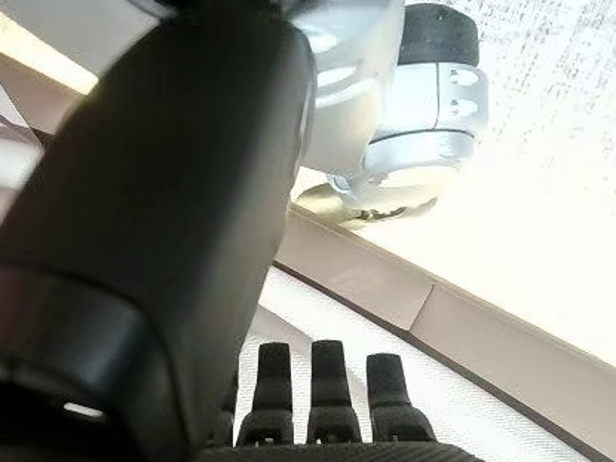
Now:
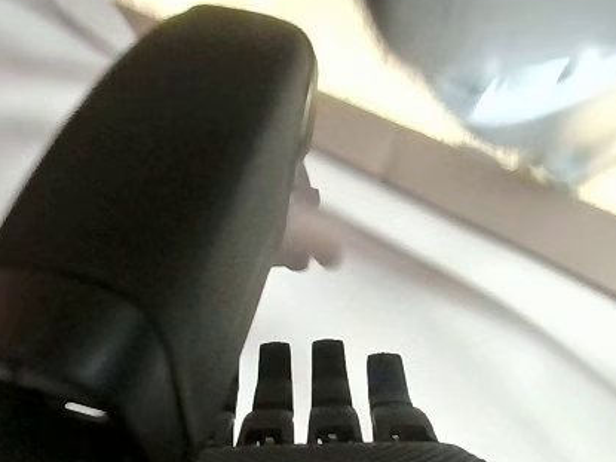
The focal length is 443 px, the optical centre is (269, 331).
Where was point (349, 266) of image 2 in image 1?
hidden
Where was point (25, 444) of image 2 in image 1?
on the gripper
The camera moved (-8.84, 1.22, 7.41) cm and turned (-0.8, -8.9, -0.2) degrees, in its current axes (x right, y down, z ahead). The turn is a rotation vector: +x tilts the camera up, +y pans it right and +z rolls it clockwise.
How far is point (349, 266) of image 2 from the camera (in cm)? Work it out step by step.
In image 1: hidden, so can't triangulate
Depth by eye ≈ 36.6 cm
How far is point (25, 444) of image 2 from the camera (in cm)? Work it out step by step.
In image 1: it moves with the camera, so can't triangulate
Depth by eye ≈ 5.6 cm
